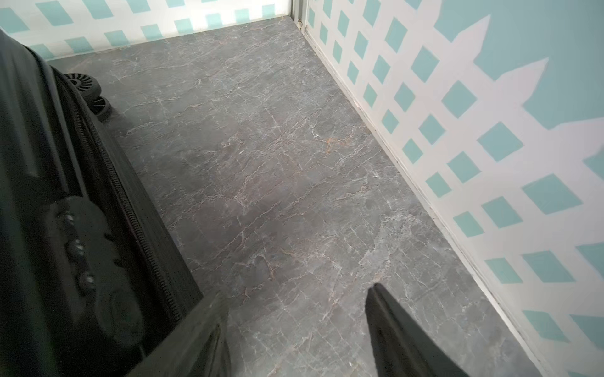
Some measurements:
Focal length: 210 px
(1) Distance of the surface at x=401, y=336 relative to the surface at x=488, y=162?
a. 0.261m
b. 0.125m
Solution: a.
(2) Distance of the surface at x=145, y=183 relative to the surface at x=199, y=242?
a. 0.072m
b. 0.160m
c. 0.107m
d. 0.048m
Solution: c.
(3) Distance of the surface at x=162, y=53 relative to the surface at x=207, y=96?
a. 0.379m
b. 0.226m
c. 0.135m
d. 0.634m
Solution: c.
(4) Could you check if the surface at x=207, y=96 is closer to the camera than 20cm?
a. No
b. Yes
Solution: a.
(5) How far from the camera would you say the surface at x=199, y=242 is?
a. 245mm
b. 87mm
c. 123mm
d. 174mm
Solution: a.
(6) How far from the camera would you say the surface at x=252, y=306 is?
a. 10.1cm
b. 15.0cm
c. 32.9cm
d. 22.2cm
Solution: d.
